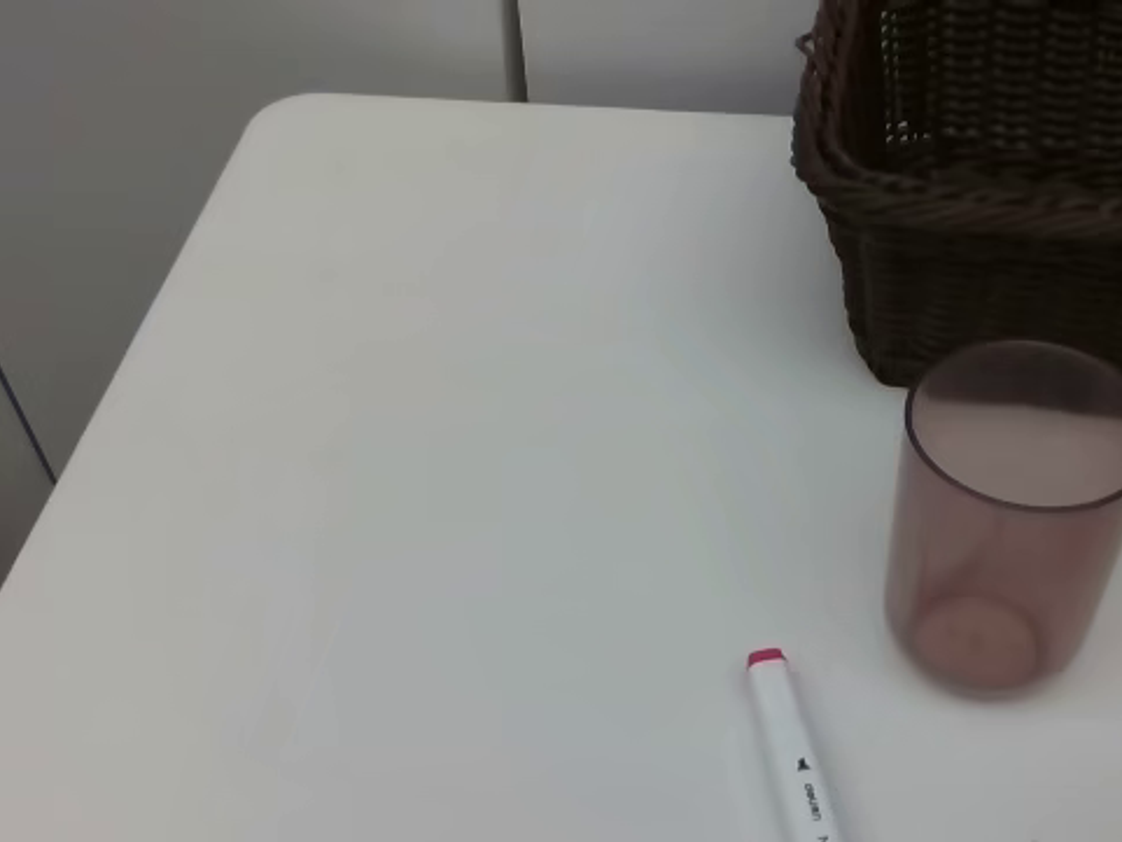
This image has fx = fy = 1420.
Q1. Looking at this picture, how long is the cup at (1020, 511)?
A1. About 0.101 meters.

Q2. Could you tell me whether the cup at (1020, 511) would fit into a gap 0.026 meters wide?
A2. Nope.

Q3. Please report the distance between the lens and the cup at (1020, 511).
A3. About 0.339 meters.

